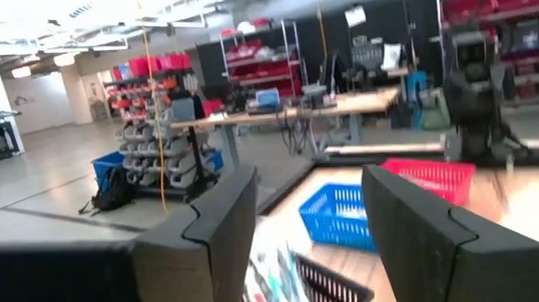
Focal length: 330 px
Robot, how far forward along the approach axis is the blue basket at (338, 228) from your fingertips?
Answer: Approximately 29.0 centimeters.
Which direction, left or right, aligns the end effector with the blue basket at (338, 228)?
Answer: Right.
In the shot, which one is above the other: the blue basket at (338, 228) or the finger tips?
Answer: The finger tips.
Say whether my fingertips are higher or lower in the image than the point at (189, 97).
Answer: Lower.
